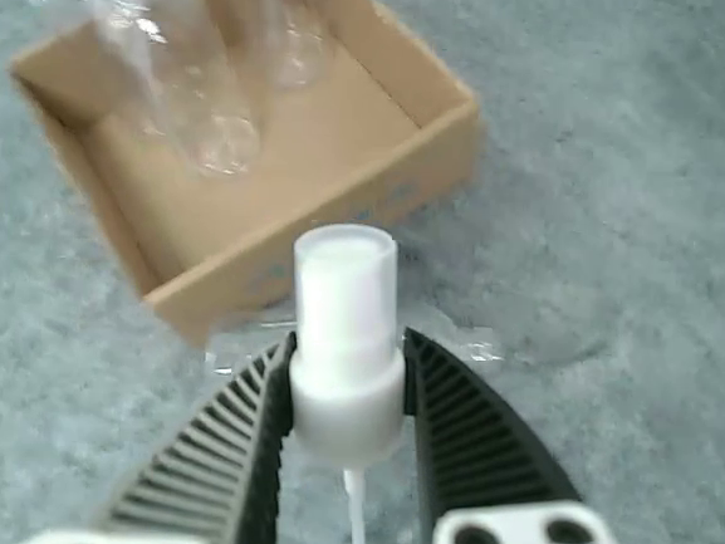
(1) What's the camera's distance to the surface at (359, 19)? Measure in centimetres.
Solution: I'd say 32.2 centimetres.
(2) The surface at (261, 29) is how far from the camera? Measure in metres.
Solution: 0.360 metres or so.
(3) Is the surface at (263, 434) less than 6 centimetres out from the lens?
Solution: No.
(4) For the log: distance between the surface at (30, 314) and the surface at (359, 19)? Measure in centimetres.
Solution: About 24.8 centimetres apart.
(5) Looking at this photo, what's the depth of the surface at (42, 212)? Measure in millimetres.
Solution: Roughly 354 millimetres from the viewpoint.
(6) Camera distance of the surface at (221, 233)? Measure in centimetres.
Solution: Approximately 32.3 centimetres.
